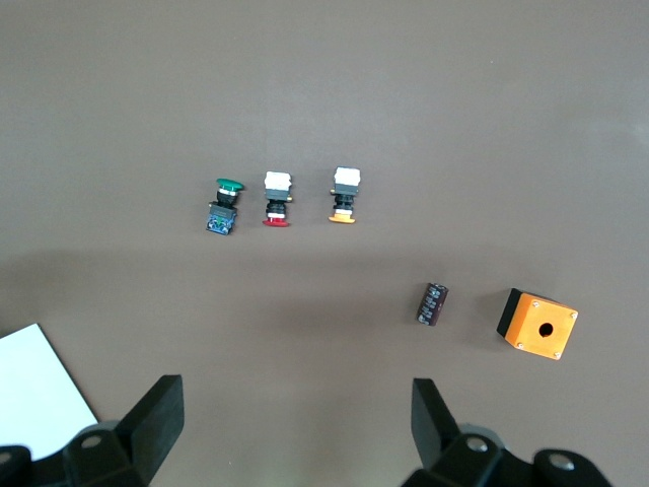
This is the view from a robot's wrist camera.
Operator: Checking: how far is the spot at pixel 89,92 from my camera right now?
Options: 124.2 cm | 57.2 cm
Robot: 57.2 cm
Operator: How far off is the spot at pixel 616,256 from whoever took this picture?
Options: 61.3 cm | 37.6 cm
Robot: 61.3 cm
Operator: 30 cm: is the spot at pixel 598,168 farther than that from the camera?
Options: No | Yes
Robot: Yes
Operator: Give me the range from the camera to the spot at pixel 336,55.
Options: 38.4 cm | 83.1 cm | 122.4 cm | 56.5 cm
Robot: 56.5 cm
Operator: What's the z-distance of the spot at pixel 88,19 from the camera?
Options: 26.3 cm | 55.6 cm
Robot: 55.6 cm
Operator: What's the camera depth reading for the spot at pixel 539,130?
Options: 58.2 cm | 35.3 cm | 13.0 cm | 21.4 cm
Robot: 58.2 cm
